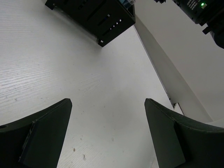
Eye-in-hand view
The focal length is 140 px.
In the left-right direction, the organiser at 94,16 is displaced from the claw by 0.039 m to the left.
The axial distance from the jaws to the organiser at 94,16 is 0.272 m.
